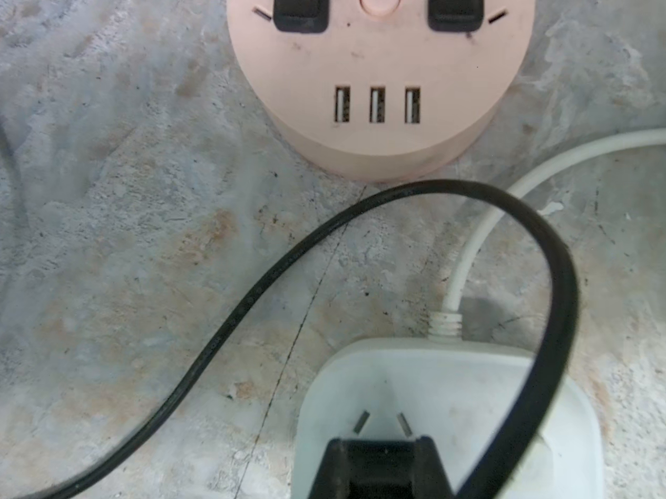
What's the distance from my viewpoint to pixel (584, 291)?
13.0 centimetres

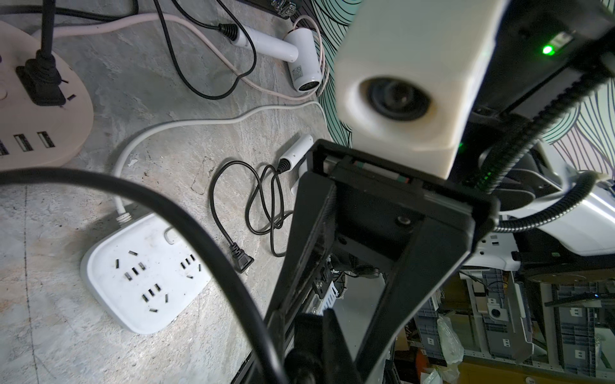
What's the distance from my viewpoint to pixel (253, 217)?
36.8 centimetres

